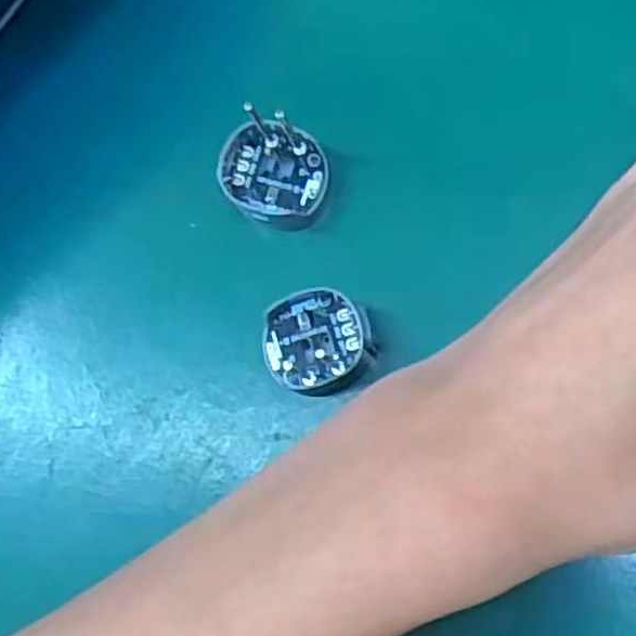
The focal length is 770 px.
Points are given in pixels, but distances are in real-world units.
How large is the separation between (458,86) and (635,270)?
0.104 metres

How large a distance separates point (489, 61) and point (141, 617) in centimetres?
17.1

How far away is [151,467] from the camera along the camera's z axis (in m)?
0.210

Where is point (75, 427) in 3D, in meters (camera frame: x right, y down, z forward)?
(-0.065, 0.030, 0.219)

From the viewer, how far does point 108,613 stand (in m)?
0.162

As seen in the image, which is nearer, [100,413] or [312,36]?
[100,413]

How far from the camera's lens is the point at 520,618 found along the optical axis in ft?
0.582

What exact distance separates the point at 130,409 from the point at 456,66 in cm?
13.3

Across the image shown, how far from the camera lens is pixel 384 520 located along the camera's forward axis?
0.458 ft

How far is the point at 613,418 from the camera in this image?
0.130 m

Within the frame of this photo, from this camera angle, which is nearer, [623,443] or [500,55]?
[623,443]

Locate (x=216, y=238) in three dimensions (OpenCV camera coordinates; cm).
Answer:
(-2.8, -2.2, 22.5)

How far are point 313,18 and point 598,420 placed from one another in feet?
0.539

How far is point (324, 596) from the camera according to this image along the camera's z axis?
0.139 meters

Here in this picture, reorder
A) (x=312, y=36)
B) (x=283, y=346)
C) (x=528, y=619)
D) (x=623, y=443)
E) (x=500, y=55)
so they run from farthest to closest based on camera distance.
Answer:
(x=312, y=36) → (x=500, y=55) → (x=283, y=346) → (x=528, y=619) → (x=623, y=443)

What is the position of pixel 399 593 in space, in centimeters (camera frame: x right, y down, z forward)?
(1.5, 5.0, 13.6)

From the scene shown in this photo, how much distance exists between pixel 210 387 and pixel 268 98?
0.307 feet

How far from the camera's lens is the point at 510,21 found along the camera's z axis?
0.220 m

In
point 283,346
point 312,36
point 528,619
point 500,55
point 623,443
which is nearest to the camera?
point 623,443

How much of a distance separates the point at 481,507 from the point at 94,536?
11.8 cm

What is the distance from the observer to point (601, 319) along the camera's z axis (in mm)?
136

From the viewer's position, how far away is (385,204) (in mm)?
224

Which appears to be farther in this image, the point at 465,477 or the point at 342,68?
the point at 342,68
